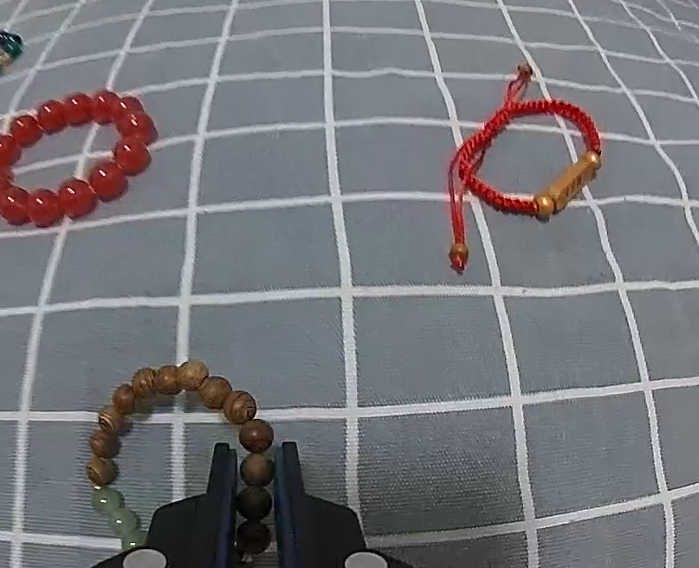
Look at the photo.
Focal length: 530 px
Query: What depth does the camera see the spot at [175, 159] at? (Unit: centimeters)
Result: Approximately 19.2 centimeters
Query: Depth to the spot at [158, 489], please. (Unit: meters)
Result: Approximately 0.132 meters
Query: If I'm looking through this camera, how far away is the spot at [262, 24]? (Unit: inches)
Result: Approximately 9.7 inches
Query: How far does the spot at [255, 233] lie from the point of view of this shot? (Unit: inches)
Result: Approximately 6.9 inches
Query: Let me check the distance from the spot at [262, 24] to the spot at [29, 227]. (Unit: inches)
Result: Approximately 6.0 inches
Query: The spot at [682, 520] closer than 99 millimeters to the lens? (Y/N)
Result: N
